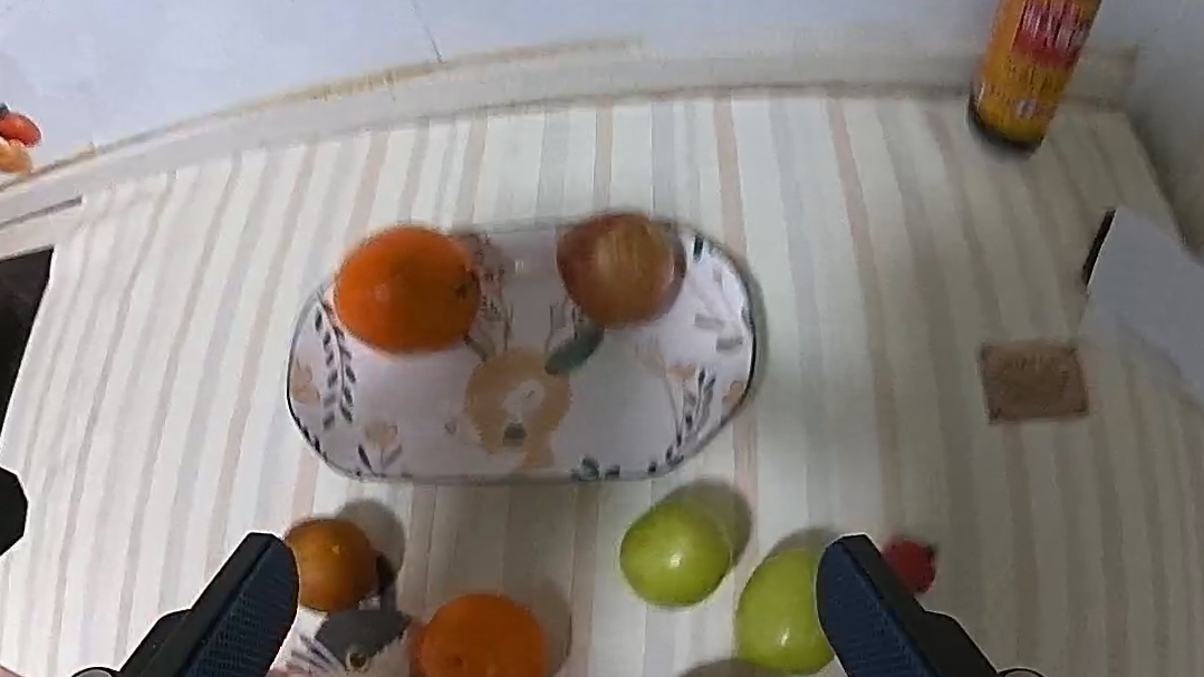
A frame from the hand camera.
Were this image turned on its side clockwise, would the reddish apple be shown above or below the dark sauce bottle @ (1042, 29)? Above.
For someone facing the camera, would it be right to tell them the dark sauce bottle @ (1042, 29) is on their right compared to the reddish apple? No.
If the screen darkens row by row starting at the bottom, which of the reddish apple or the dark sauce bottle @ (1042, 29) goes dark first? The reddish apple.
